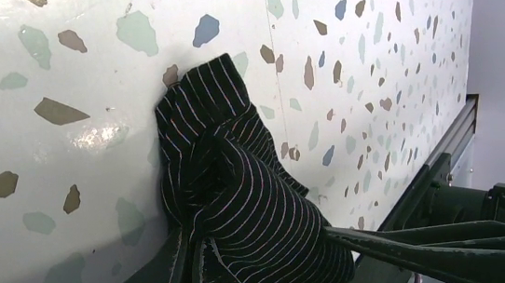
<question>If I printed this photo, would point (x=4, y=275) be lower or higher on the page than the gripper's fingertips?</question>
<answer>Lower</answer>
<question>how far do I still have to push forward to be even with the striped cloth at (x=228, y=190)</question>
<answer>About 8 millimetres</answer>
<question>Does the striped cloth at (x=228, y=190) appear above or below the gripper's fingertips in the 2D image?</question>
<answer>Above</answer>
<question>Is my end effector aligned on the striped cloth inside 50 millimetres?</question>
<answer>Yes</answer>
